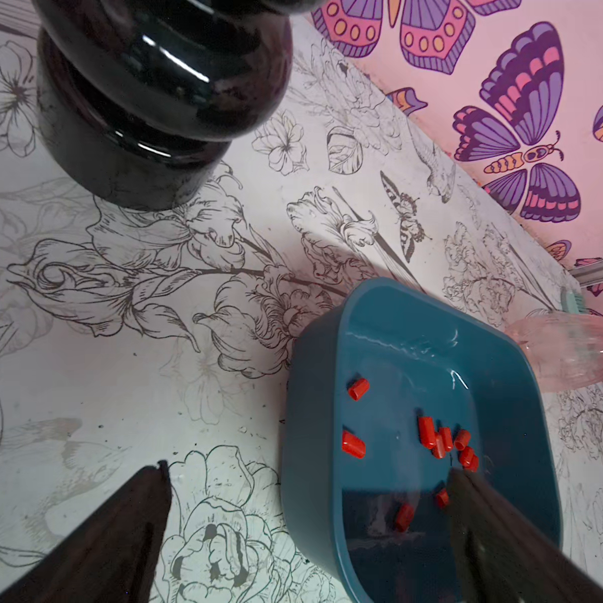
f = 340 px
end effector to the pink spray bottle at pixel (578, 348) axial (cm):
24.4
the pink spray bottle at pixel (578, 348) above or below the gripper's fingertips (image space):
above
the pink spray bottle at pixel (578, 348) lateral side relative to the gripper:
right
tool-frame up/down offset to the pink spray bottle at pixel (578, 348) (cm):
12.7 down
